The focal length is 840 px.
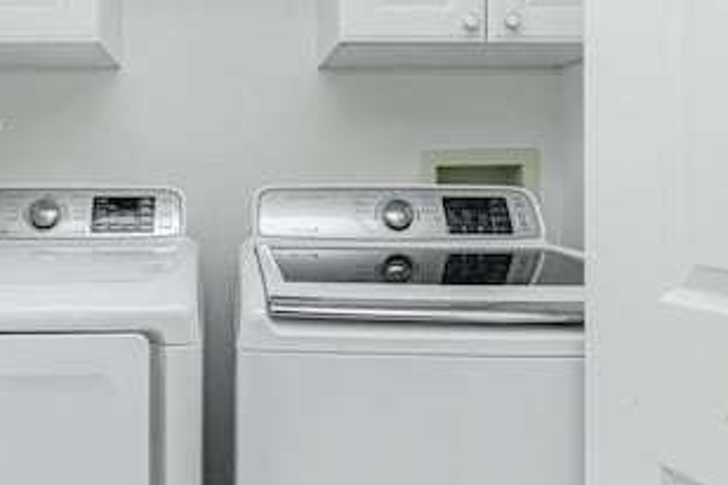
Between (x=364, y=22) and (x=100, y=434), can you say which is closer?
(x=100, y=434)

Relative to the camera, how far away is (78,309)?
1.02 m

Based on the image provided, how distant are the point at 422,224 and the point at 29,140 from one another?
39.3 inches

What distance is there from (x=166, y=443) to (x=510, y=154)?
1409 mm

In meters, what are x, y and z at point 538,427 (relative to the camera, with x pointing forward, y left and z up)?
(1.15, -0.21, -0.23)

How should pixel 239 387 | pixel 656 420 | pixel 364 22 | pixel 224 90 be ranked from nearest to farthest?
pixel 656 420, pixel 239 387, pixel 364 22, pixel 224 90

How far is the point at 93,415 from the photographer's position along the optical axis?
1.03 meters

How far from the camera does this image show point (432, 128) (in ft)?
7.19

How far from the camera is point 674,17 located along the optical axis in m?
0.86

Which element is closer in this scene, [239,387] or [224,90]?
[239,387]

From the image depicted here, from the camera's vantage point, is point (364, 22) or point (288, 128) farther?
point (288, 128)

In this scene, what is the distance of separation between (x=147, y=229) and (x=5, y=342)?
0.89 m

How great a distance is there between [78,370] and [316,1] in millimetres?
1340

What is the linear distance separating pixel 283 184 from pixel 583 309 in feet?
3.35

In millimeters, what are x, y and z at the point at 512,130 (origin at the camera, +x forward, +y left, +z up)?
(2232, -370, 290)

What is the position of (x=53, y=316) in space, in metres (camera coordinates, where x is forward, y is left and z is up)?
(1.02, 0.39, -0.09)

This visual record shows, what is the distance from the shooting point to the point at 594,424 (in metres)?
1.07

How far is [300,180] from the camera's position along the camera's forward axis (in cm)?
215

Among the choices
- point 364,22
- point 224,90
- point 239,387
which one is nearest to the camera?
point 239,387

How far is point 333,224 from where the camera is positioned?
1.99 meters

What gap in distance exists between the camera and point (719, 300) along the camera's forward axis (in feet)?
2.75

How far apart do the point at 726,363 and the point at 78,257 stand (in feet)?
3.62

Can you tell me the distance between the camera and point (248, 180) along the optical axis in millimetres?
2123
